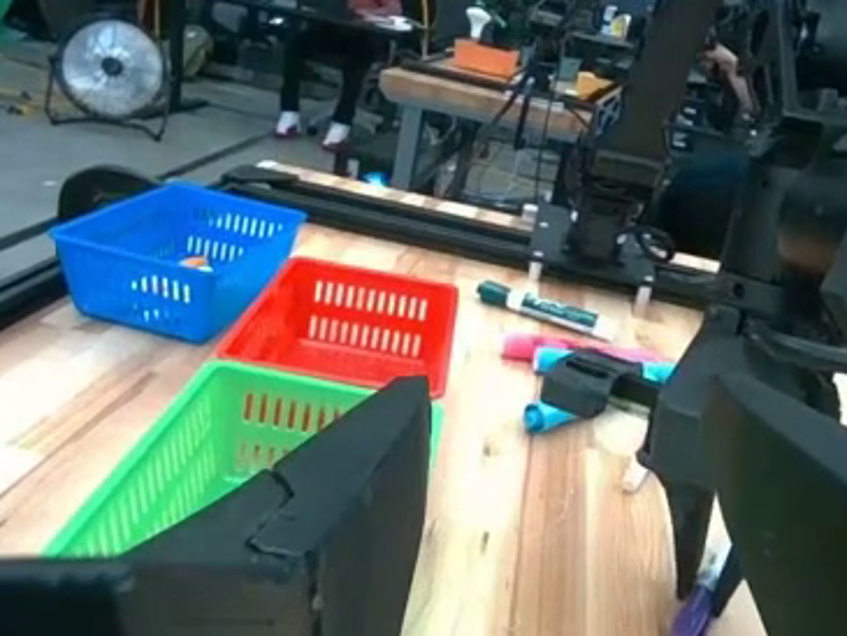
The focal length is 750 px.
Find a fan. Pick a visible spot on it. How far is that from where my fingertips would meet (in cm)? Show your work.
Where the fingertips would meet: at (575, 412), depth ≈ 11.0 cm
Fan: at (107, 73), depth ≈ 357.0 cm
Ahead = object depth − fingertip depth = 357.0 − 11.0 = 346.0 cm
Right of the fingertips ≈ -191.4 cm
Down from the fingertips ≈ -101.5 cm
Distance = √(ahead² + right² + down²) = √(346.0² + (-191.4)² + (-101.5)²) = 408.2 cm
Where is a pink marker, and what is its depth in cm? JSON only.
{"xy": [518, 344], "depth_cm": 55.9}
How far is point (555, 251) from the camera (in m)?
0.733
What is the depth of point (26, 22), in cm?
422.5
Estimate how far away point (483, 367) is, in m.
0.536
